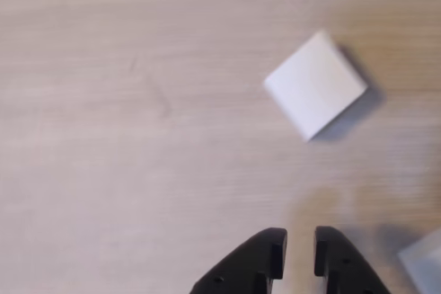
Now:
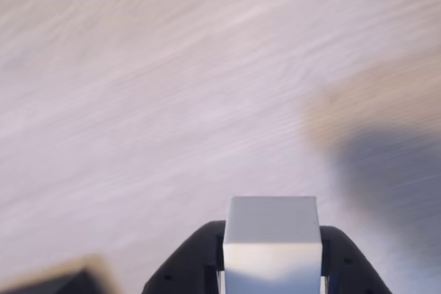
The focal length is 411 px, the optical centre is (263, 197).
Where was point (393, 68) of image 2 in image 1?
[278, 139]
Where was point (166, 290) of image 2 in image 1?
on the gripper
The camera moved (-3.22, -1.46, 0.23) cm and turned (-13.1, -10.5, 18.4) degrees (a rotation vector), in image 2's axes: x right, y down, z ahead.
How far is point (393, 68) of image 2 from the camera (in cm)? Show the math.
Match in image 1: (278, 139)
Lens distortion: too large to triangulate
Estimated depth ≈ 15.9 cm
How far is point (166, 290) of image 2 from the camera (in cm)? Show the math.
Match in image 1: it moves with the camera, so can't triangulate
Estimated depth ≈ 9.1 cm
